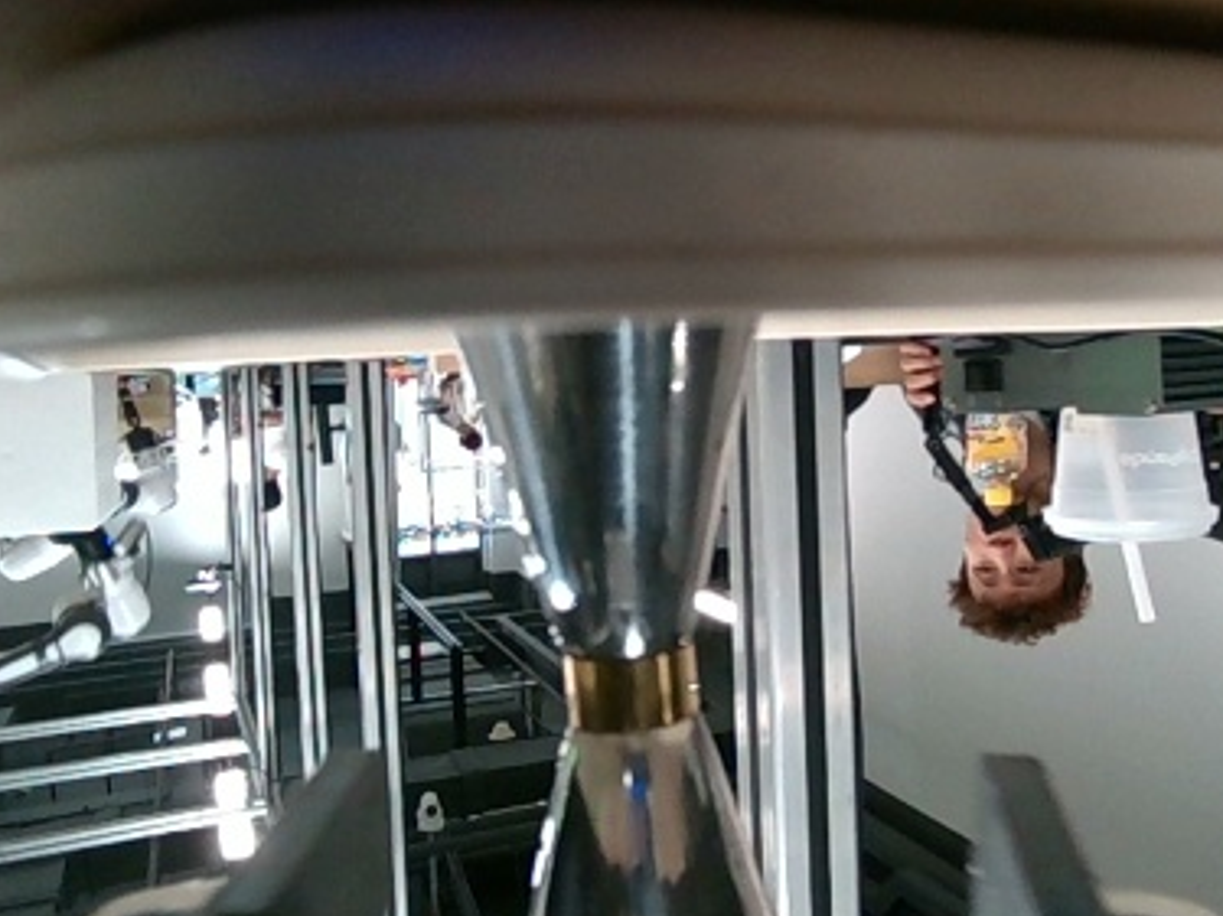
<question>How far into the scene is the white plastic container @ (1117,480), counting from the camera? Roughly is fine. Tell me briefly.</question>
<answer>Seen from the camera, the white plastic container @ (1117,480) lies at a depth of 886 mm.</answer>
